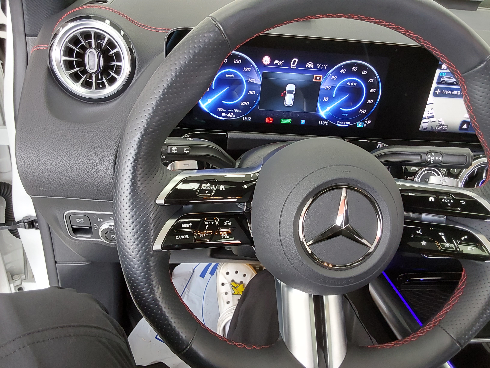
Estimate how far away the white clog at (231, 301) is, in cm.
96.0
